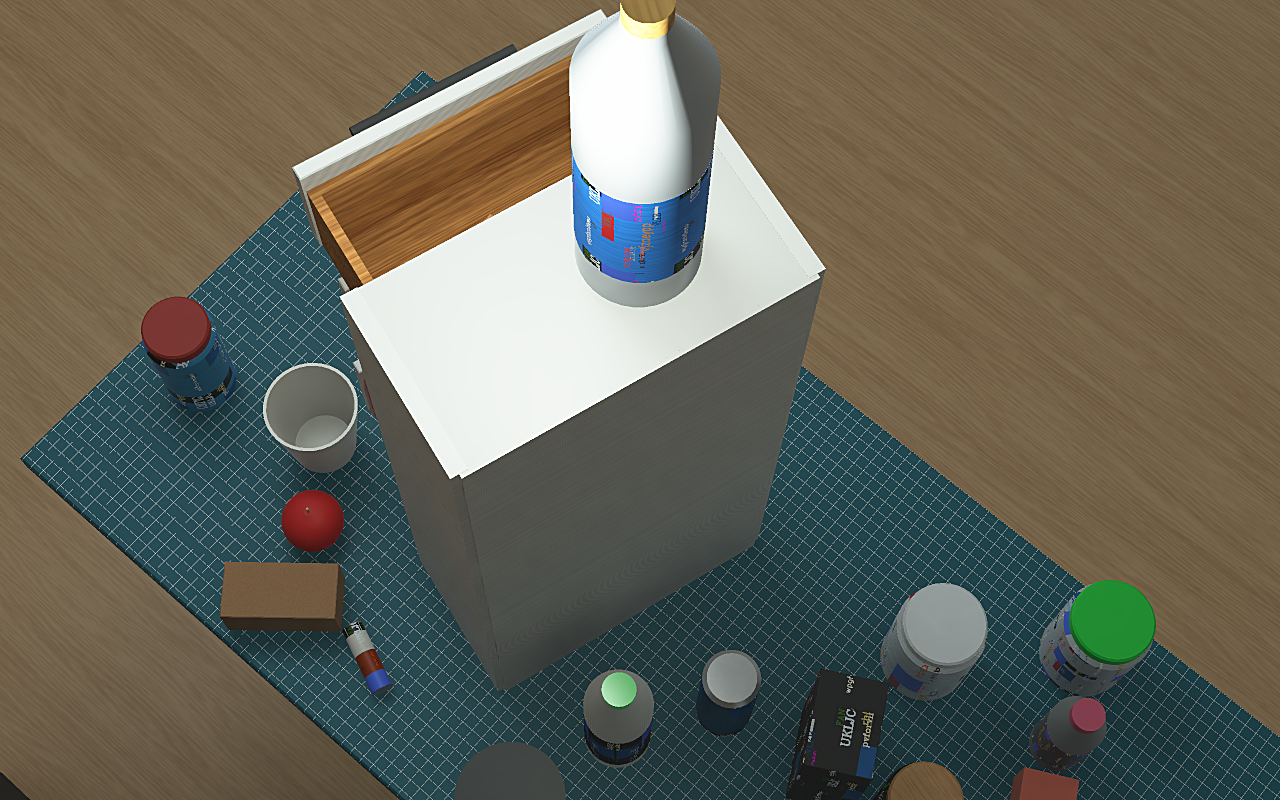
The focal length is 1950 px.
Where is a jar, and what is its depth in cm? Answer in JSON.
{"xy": [188, 354], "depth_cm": 184.0}
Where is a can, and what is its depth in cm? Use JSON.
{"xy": [727, 692], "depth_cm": 173.7}
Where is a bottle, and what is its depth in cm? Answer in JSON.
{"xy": [642, 151], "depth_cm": 112.3}
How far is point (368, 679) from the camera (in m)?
1.85
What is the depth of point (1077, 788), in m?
1.79
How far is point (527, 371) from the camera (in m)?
1.31
